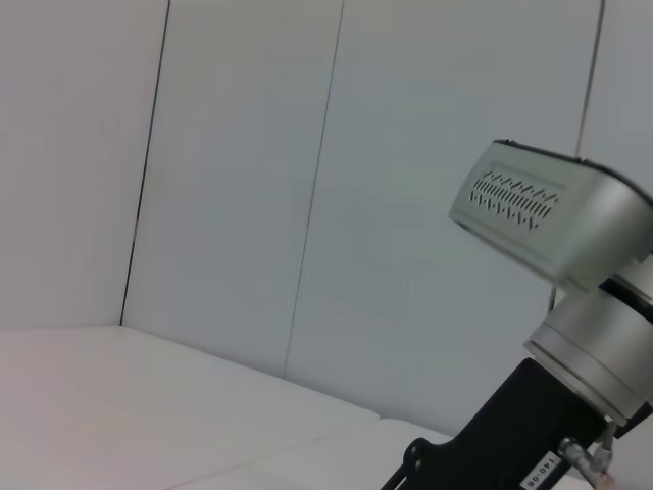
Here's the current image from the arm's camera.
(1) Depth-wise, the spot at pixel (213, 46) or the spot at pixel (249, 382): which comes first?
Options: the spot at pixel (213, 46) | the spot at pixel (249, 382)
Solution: the spot at pixel (249, 382)
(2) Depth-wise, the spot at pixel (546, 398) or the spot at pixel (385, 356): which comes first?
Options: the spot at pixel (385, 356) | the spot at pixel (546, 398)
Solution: the spot at pixel (546, 398)
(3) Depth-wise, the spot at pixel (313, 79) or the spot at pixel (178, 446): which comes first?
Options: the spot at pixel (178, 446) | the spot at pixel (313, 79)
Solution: the spot at pixel (178, 446)
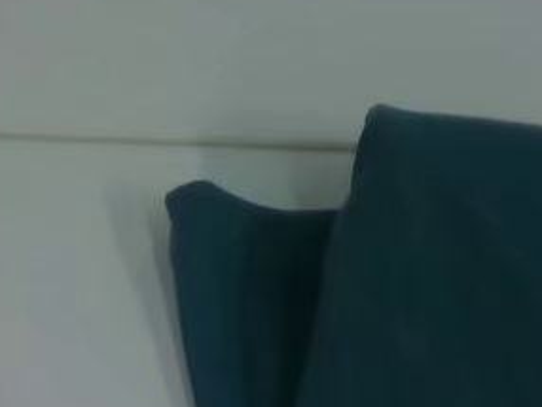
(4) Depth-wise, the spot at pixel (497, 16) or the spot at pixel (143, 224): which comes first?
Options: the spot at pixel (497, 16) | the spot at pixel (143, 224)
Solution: the spot at pixel (143, 224)
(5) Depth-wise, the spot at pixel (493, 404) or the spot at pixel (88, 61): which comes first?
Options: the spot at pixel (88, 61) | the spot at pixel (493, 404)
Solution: the spot at pixel (493, 404)
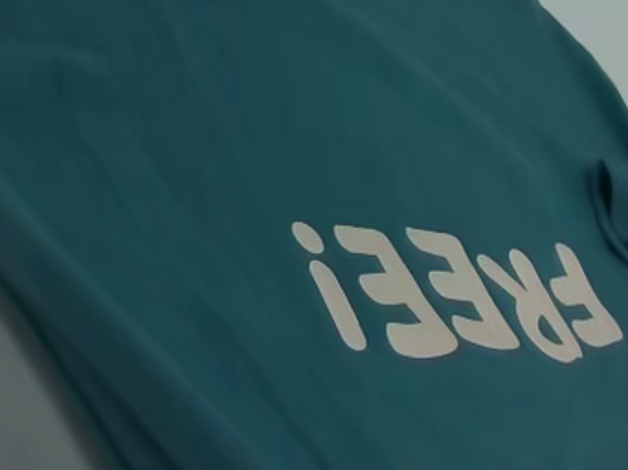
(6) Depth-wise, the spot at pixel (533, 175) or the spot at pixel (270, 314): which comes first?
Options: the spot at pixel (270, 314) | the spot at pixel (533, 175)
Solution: the spot at pixel (270, 314)
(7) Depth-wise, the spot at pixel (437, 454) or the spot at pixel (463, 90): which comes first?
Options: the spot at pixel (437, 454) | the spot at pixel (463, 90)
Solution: the spot at pixel (437, 454)
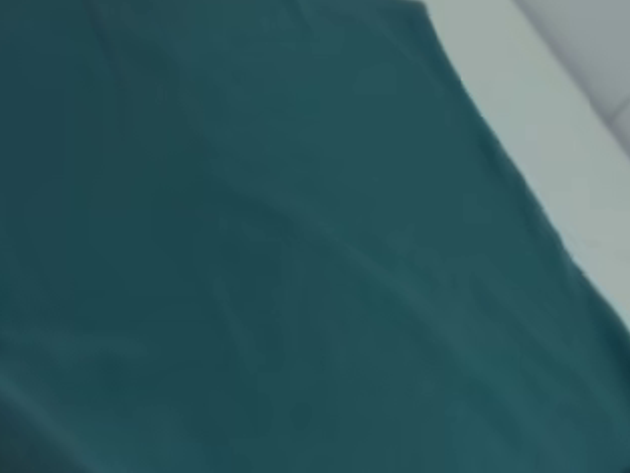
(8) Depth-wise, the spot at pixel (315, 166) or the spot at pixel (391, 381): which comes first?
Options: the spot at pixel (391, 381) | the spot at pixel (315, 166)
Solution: the spot at pixel (391, 381)
